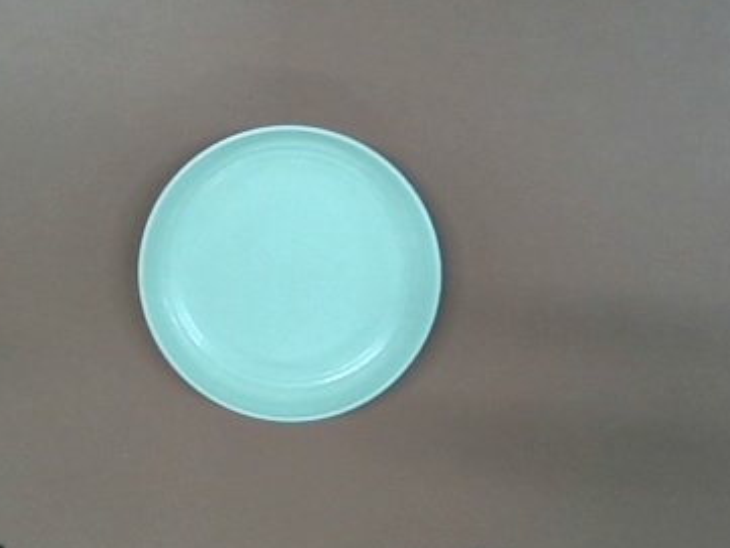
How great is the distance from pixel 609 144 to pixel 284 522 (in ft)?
1.148

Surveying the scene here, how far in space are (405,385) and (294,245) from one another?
12.6cm

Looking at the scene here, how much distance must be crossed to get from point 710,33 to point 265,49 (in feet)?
0.926

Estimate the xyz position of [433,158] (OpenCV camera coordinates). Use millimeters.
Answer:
(44, -76, 524)

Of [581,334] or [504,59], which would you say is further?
[581,334]

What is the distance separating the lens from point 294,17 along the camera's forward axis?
0.503m

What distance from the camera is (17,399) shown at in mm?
551

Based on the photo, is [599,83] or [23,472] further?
[23,472]

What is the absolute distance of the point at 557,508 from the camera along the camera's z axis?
1.886ft

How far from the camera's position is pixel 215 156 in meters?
0.499

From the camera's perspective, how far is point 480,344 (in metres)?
0.550

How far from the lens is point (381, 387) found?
0.534 meters

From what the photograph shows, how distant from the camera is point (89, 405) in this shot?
55.3 centimetres

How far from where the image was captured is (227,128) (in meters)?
0.516

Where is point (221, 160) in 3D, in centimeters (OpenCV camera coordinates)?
(-9.4, -7.4, 50.6)

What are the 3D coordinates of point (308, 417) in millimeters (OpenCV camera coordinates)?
(-40, 99, 537)

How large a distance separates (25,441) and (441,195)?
1.151 ft

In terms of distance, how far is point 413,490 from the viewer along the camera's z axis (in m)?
0.571

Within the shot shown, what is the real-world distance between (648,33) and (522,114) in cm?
9.1

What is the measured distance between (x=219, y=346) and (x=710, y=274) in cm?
33.7

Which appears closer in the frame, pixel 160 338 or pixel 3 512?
pixel 160 338
